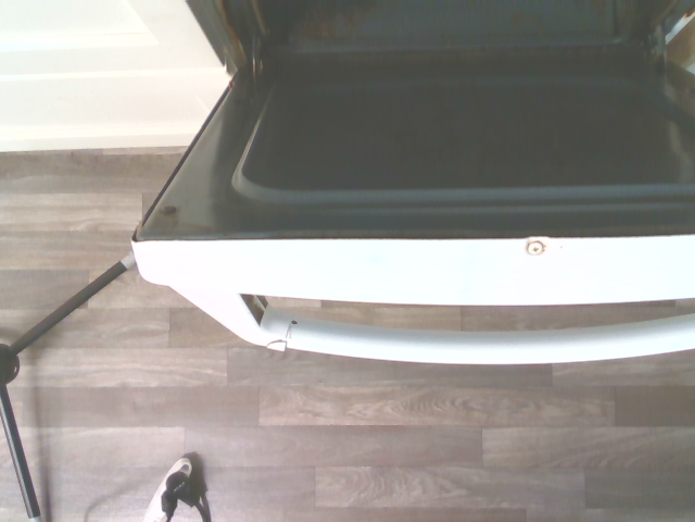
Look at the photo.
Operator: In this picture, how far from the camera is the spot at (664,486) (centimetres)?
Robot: 112.4
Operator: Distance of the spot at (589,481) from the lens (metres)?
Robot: 1.128
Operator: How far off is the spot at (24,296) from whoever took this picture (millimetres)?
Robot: 1183
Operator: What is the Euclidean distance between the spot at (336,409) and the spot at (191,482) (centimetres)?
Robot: 27.5
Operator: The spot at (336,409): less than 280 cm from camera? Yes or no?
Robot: yes
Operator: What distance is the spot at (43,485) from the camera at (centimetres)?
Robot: 114.6
